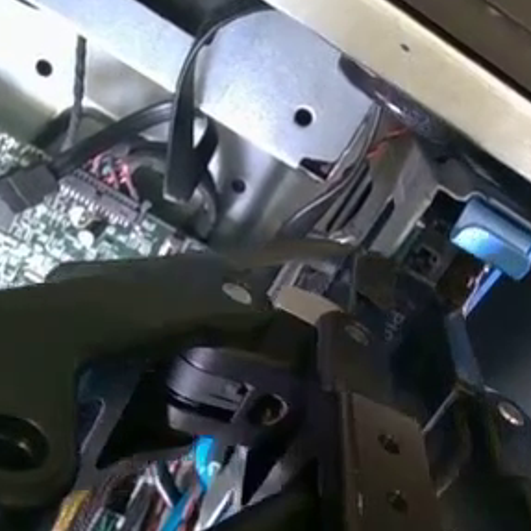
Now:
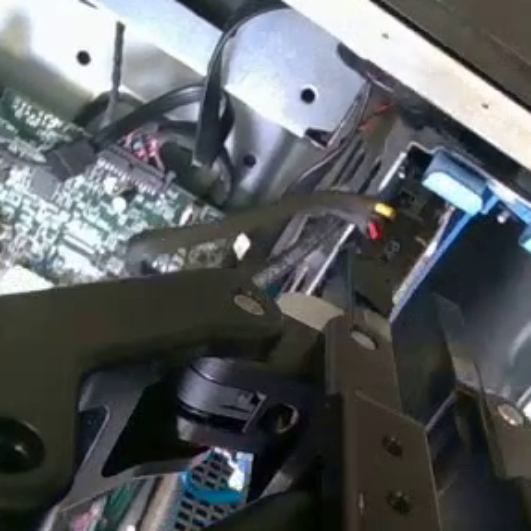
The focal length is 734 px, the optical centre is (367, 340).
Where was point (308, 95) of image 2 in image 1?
[303, 117]
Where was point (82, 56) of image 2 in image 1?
[42, 66]
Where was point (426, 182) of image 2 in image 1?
[456, 238]
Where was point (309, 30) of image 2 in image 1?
[304, 38]
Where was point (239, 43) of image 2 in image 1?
[216, 52]
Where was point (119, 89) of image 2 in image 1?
[83, 105]
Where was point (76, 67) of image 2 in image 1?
[36, 78]
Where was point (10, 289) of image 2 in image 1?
out of view
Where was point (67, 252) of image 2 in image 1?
hidden
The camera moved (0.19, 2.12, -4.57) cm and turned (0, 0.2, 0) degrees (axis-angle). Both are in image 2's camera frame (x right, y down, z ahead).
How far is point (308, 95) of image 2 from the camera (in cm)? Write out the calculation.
Same point in image 1: (303, 117)
Lens distortion: small
Corrected for the turn = (303, 117) rotated by (0, -0.2, 0) degrees = (300, 117)
Disparity in y = 117 − 95 = 22 px
Pixels from centre = 117 − 340 = -223 px
Depth = (focal length × move down − pixels from centre × move ahead) ÷ disparity = (734 × 2.12 − (-223) × (-4.57)) ÷ 22 = (1556.08 − 1019.11) ÷ 22 = 536.97 ÷ 22 = 24.4 cm
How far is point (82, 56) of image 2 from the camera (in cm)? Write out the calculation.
Same point in image 1: (42, 66)
Lens distortion: small
Corrected for the turn = (42, 66) rotated by (0, -0.2, 0) degrees = (39, 66)
Disparity in x = 39 − 82 = -43 px
Pixels from centre = 39 − 367 = -328 px
Depth = (focal length × move right − pixels from centre × move ahead) ÷ disparity = (734 × 0.19 − (-328) × (-4.57)) ÷ (-43) = (139.46 − 1498.96) ÷ (-43) = -1359.5 ÷ (-43) = 31.6 cm
